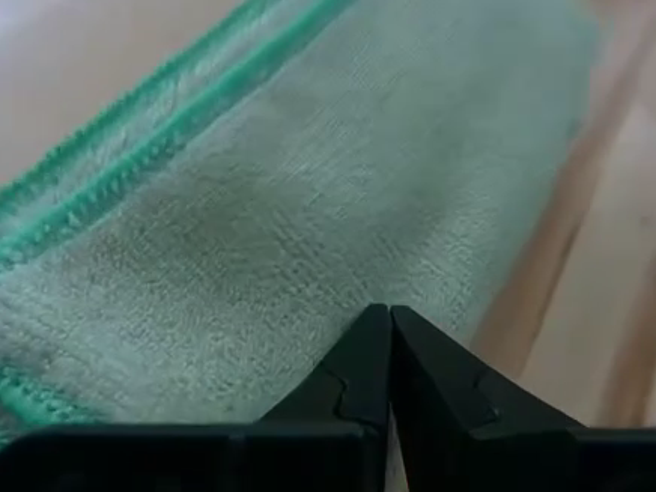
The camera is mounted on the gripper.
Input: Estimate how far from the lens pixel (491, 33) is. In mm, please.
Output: Close to 194mm.
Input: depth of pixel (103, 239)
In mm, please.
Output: Maybe 127mm.
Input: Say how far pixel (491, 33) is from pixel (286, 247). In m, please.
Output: Best guess: 0.129m.
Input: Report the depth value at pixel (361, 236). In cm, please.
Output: Roughly 14.5cm from the viewpoint.
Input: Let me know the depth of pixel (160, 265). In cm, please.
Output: 12.9cm or so.
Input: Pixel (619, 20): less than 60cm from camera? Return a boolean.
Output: True
